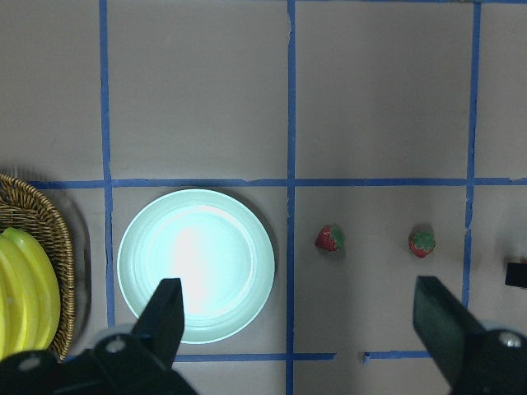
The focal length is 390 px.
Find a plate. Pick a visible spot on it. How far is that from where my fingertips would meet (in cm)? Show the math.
Where the fingertips would meet: at (297, 289), depth ≈ 15.9 cm
Plate: at (198, 236), depth ≈ 50.0 cm
Ahead = object depth − fingertip depth = 50.0 − 15.9 = 34.1 cm
Right of the fingertips ≈ -10.4 cm
Down from the fingertips ≈ 1.4 cm
Total distance = √(ahead² + right² + down²) = √(34.1² + (-10.4)² + 1.4²) = 35.7 cm
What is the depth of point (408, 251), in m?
0.52
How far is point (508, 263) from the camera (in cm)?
50.7
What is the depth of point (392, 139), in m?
0.51
